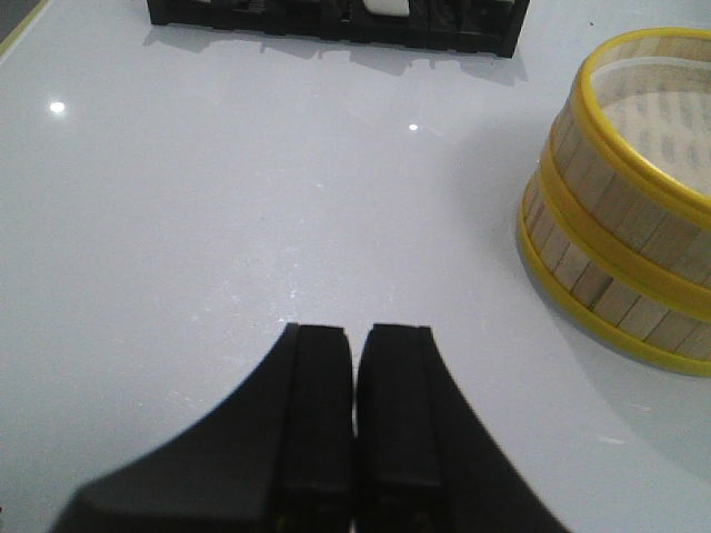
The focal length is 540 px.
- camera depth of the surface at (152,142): 475 mm
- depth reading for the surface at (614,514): 302 mm
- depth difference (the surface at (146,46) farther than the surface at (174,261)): 185 mm
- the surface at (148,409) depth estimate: 319 mm
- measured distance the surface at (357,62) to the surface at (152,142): 237 mm
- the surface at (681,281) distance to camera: 314 mm
